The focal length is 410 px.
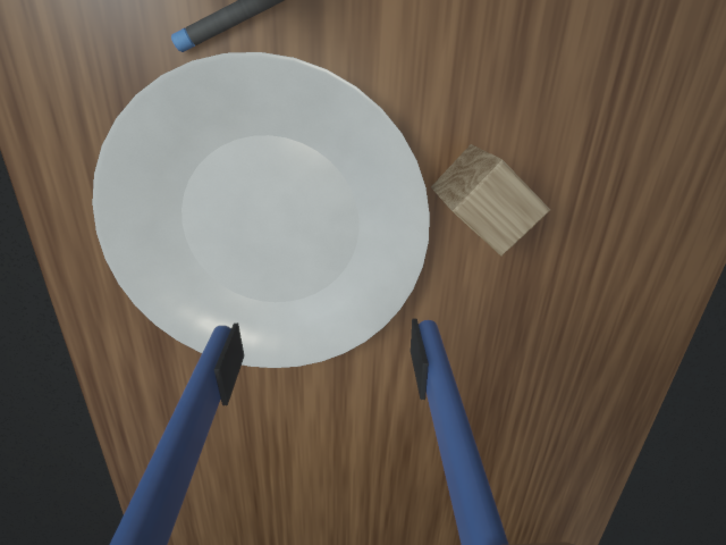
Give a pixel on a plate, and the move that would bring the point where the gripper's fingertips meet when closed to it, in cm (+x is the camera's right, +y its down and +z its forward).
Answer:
(261, 208), offset (-5.5, -6.7, 12.4)

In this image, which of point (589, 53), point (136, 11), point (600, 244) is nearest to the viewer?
point (136, 11)

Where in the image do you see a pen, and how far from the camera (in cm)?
(219, 22), 22.2 cm

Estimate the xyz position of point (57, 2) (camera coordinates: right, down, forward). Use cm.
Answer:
(-16.6, -14.6, 22.2)

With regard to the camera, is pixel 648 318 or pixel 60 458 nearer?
pixel 648 318

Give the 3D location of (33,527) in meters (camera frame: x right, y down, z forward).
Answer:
(-1.078, 0.833, 1.339)

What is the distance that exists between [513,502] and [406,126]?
39.9cm

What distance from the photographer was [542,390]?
0.37 meters

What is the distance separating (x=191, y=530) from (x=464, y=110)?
0.46 metres

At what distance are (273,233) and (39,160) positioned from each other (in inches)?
5.88

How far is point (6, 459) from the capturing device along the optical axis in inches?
47.44

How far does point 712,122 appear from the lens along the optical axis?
0.27 metres

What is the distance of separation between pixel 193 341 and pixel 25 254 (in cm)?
92.8

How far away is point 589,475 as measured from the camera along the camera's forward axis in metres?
0.42

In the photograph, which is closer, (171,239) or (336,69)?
(336,69)

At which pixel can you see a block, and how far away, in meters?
[490, 198], 0.226 meters

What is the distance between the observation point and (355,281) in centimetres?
29.8

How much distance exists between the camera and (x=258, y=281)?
0.974 ft

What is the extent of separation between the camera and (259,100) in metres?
0.24

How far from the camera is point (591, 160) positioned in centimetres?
28.0
